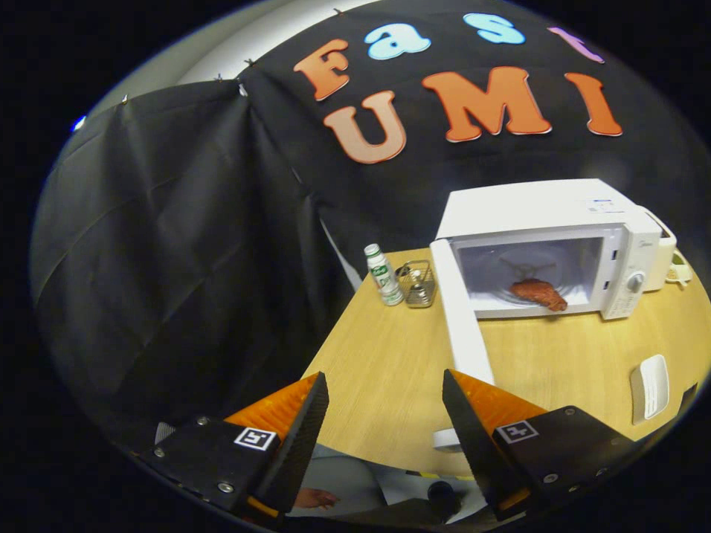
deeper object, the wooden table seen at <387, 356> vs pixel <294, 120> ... pixel <294, 120>
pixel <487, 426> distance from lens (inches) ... 2.6
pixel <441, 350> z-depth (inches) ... 17.9
